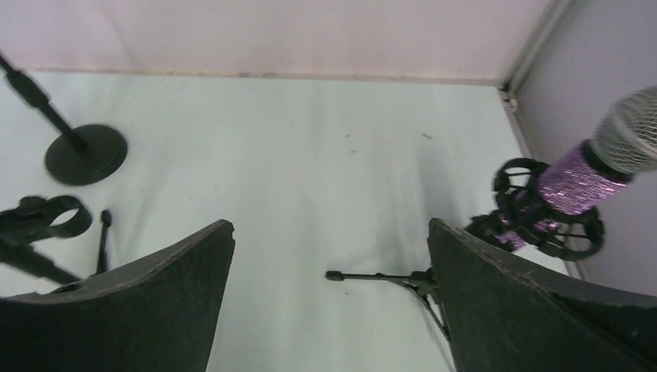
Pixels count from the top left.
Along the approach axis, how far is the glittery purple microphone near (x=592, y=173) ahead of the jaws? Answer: about 6.7 cm
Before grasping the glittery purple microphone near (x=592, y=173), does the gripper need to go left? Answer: no
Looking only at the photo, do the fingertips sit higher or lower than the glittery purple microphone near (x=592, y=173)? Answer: lower
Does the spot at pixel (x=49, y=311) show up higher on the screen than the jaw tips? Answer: no
